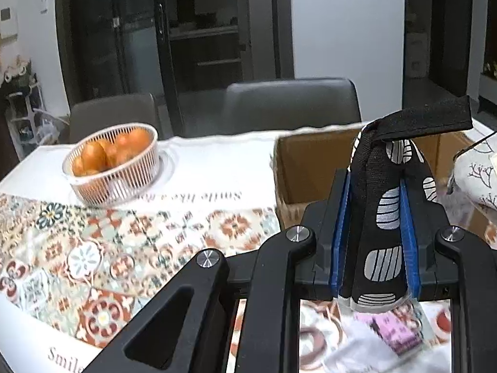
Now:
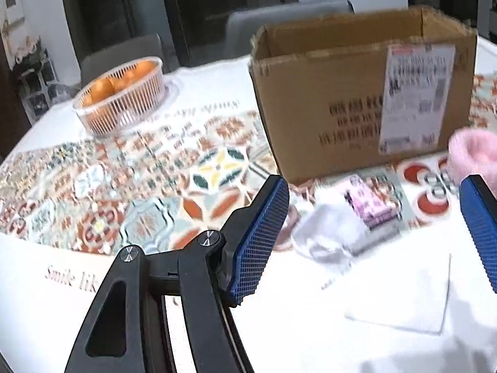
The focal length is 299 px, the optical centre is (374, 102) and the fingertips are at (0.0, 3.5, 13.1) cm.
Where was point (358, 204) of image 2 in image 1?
[386, 332]
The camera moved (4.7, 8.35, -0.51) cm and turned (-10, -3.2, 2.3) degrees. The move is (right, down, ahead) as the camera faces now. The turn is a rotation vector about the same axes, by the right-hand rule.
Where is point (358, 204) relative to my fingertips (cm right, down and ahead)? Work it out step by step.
In image 1: (386, 332)
Lens distortion: too large to triangulate
Depth by eye: about 26.4 cm
Right of the camera: about -1.4 cm
Down from the camera: about 9.4 cm
From the fingertips = (right, down, depth) - fingertips = (-1.4, 9.4, 26.4) - (0.0, 3.5, 13.1) = (-1.4, 5.9, 13.3) cm
If I closed now, would that point be between the fingertips? no
